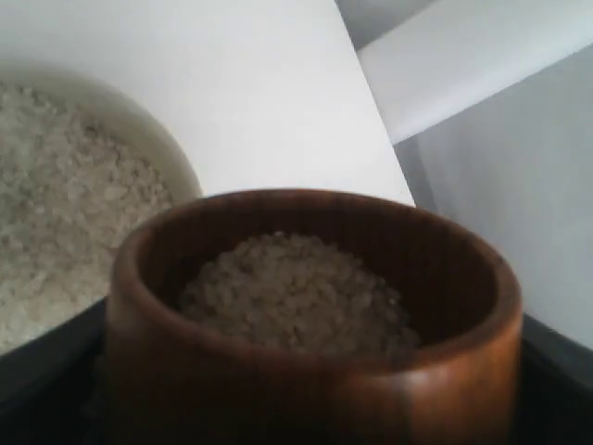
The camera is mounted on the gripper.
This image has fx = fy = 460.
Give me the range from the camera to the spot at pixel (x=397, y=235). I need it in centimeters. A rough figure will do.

~12 centimeters

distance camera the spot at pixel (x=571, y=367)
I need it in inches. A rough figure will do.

~3 inches

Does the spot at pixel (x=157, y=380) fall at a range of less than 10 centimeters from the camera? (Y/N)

Y

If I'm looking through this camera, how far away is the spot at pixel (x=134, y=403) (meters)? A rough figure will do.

~0.07 meters

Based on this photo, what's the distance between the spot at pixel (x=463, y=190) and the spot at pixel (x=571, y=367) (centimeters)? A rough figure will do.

~33 centimeters

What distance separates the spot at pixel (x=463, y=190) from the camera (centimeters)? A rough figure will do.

~39 centimeters

